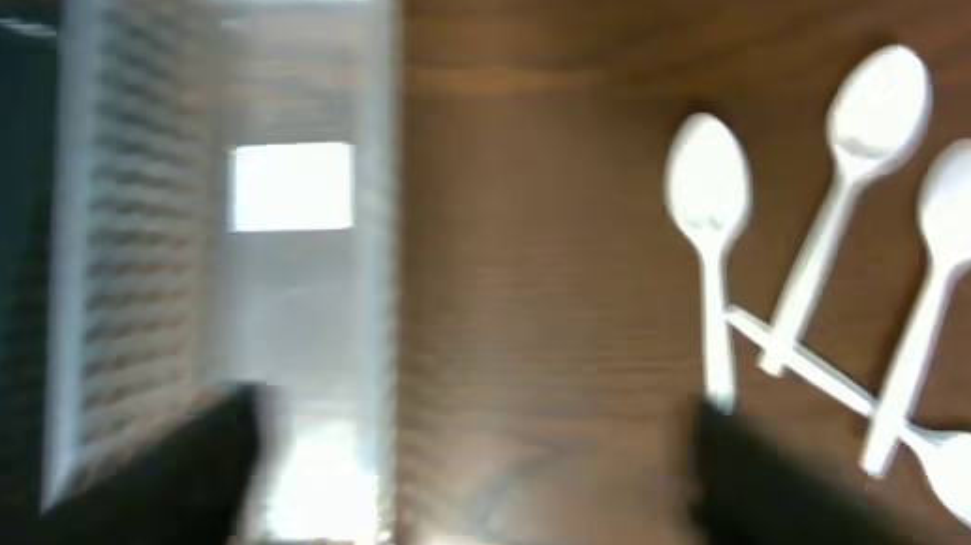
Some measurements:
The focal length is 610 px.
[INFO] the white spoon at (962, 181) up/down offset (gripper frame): 3.9 cm down.
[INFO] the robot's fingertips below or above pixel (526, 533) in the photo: Above.
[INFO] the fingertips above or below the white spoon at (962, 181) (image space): Below.
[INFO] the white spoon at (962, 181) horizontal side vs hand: Right.
